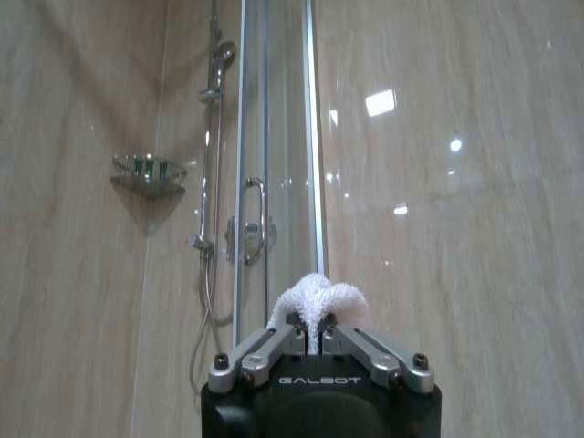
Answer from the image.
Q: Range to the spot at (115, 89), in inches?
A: Somewhere near 52.2 in.
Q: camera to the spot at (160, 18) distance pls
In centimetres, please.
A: It's about 161.5 cm away.
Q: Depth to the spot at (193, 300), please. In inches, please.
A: Depth: 47.6 in.
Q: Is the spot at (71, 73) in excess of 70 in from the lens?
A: No
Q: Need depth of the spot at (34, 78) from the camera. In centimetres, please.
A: Maybe 104.5 cm.
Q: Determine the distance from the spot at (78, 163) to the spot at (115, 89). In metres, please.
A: I get 0.332 m.
